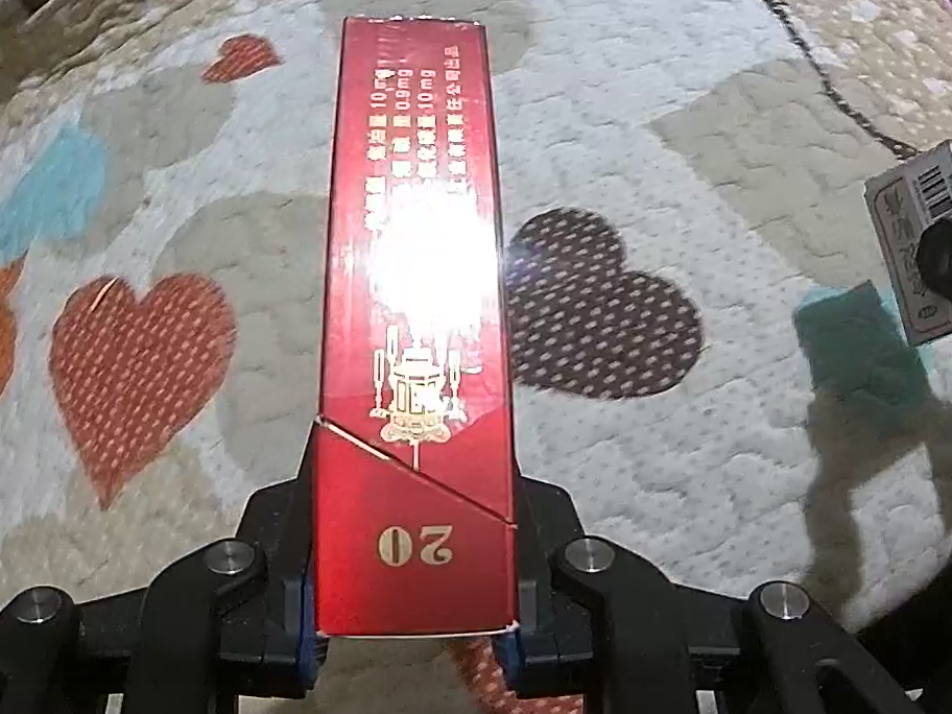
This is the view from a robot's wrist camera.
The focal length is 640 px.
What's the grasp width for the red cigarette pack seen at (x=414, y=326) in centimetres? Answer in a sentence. A grasp on the red cigarette pack seen at (x=414, y=326) requires a jaw opening of about 2.2 cm.
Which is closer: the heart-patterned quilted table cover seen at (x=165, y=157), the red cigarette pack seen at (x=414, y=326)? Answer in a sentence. Of the red cigarette pack seen at (x=414, y=326) and the heart-patterned quilted table cover seen at (x=165, y=157), the one nearer the lens is the red cigarette pack.
